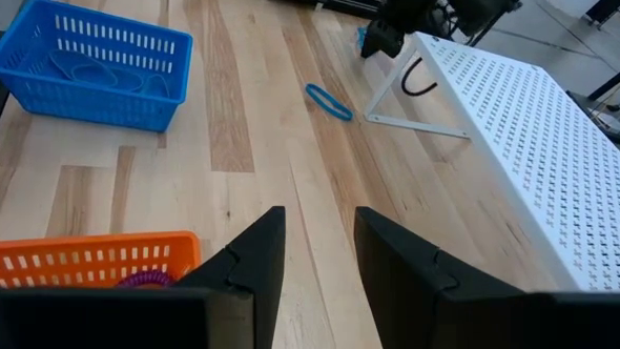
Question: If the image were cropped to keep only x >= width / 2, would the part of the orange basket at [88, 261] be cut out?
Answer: Yes.

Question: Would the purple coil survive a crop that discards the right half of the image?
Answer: Yes.

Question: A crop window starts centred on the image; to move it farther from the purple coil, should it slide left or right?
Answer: Right.

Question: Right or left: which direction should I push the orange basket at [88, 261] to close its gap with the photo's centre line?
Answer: Right.

